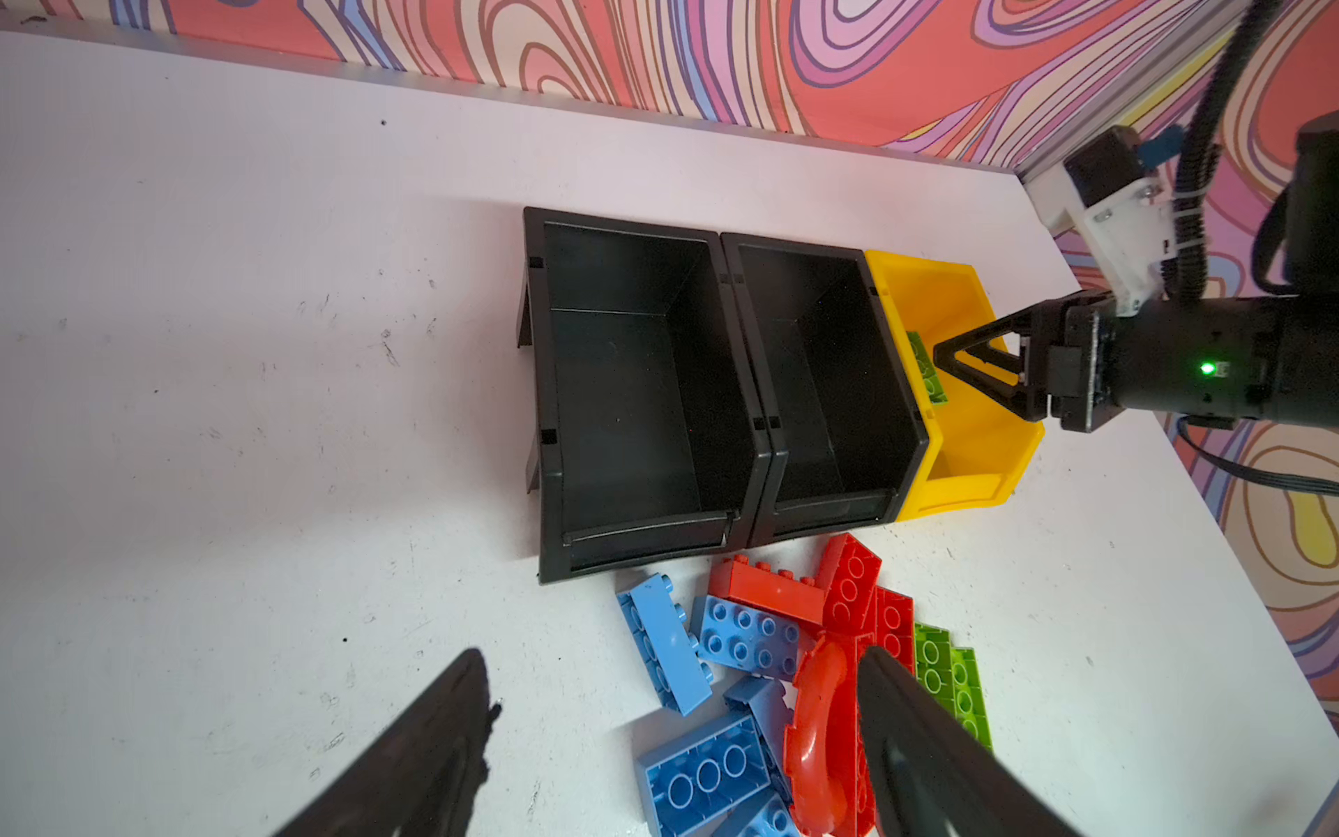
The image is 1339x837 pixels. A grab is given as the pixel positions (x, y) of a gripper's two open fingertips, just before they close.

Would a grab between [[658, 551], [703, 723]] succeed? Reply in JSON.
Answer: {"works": false, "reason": "blocked"}

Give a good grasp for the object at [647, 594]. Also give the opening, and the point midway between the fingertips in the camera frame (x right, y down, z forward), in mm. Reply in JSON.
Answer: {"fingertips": [[628, 665], [695, 614]], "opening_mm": 48, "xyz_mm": [-4, 122, 268]}

